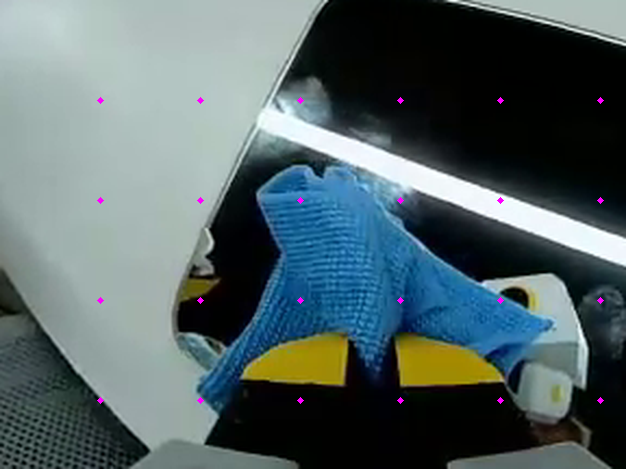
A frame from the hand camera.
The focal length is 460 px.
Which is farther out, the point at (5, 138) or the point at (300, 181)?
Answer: the point at (5, 138)
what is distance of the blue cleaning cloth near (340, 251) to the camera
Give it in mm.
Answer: 111mm
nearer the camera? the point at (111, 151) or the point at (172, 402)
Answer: the point at (172, 402)
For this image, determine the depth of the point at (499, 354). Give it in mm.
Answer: 110mm
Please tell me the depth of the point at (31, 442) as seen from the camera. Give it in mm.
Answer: 170mm
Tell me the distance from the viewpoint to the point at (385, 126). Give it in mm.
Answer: 150mm
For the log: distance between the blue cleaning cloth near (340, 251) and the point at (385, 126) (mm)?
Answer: 59mm
